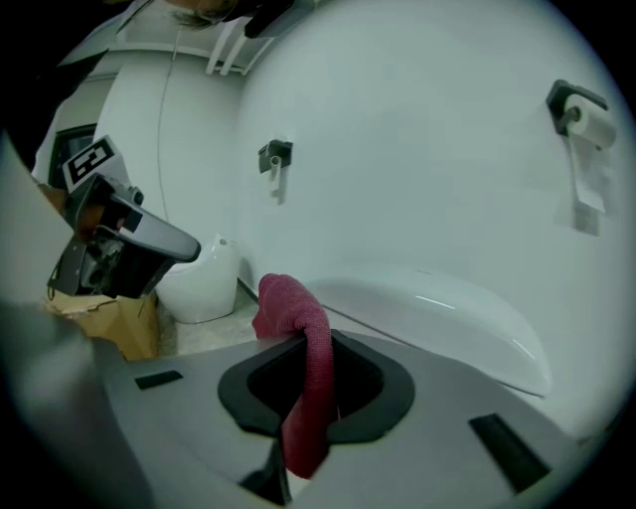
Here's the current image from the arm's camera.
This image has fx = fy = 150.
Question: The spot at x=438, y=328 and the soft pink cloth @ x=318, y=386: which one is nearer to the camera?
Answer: The soft pink cloth @ x=318, y=386.

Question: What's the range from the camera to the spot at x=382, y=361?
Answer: 6.0 cm.

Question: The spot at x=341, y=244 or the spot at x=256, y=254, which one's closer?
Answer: The spot at x=341, y=244.

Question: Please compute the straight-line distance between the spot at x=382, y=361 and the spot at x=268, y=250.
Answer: 94.0 cm.

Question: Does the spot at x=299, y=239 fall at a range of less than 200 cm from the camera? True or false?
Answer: True.

